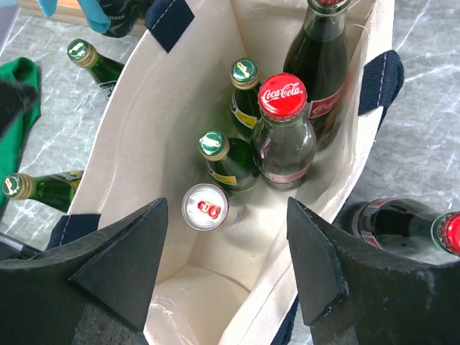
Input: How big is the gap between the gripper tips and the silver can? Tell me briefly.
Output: Distance is 6.4 in.
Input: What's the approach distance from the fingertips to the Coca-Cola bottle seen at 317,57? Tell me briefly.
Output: About 5.2 in along the axis.
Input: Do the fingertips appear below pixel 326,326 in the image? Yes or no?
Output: No.
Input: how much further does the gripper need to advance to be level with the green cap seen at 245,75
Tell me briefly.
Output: Around 6.3 in forward.
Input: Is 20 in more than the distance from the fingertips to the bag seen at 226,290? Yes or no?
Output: yes
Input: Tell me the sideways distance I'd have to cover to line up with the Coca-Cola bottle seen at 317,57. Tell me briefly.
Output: 2.7 in right.
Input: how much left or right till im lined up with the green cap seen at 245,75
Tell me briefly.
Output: Should be 0.5 in right.
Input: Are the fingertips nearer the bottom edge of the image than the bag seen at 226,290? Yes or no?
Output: No.
